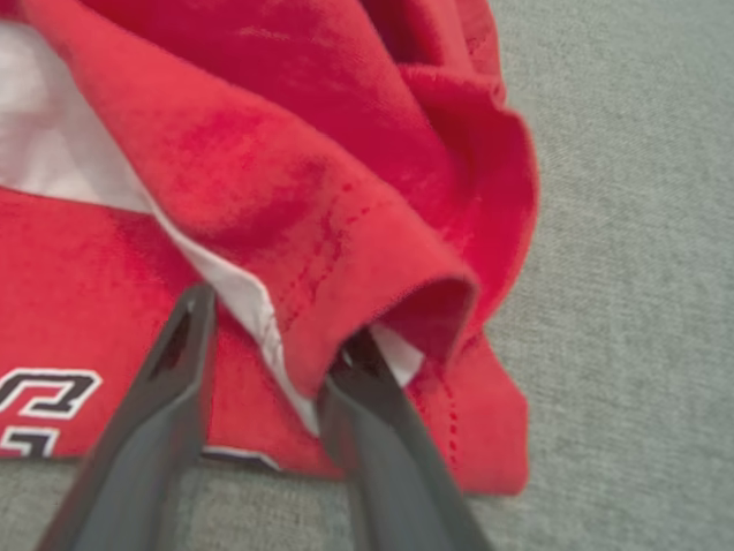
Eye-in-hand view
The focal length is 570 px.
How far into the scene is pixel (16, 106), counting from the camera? 96 mm
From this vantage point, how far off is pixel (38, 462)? 89 mm
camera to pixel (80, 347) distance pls 93 mm
